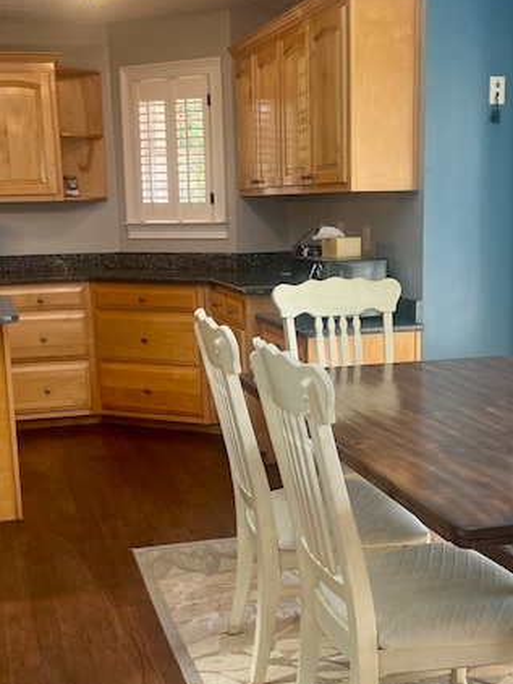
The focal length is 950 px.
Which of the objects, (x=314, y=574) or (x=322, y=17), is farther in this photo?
(x=322, y=17)

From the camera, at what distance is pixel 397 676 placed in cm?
194

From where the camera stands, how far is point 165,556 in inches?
143

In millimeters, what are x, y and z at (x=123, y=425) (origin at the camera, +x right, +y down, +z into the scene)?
(-831, 526, 5968)

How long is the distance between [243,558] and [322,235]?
212cm

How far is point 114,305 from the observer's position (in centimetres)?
576

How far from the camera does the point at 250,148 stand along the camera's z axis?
216 inches

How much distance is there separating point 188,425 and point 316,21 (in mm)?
2456

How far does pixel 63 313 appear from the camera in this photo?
582cm

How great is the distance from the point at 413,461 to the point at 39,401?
417cm

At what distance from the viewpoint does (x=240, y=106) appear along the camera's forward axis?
564 centimetres

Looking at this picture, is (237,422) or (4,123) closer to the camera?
(237,422)

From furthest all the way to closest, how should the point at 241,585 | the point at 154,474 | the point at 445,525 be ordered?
the point at 154,474 > the point at 241,585 > the point at 445,525

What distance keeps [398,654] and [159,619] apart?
1.38 metres

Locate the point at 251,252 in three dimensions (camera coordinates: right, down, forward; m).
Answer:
(-0.03, -0.56, 5.99)

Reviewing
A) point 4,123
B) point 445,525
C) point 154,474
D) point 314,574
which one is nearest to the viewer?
point 445,525

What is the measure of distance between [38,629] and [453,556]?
58.6 inches

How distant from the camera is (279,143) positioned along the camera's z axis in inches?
195

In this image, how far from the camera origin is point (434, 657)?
6.13 ft

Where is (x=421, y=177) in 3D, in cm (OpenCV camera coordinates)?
(70, -70, 407)

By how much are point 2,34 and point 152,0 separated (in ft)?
3.83

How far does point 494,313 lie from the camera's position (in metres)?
4.24

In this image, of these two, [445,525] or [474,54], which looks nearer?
[445,525]
